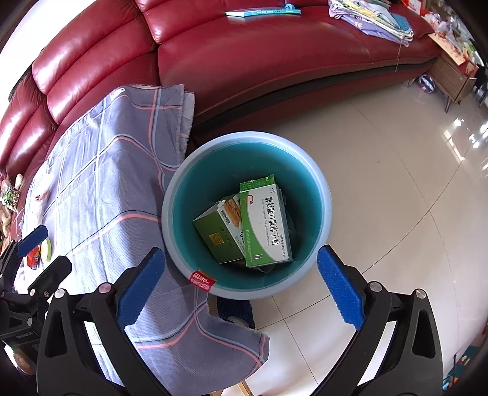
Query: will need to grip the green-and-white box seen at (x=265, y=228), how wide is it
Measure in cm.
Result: 7.7
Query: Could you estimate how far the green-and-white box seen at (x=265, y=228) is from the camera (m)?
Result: 0.312
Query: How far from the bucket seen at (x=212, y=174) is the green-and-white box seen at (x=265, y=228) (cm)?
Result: 13.3
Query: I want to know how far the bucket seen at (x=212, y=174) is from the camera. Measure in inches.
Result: 13.0
